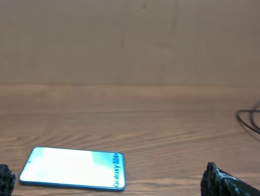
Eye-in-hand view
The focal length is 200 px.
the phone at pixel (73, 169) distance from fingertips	238 millimetres
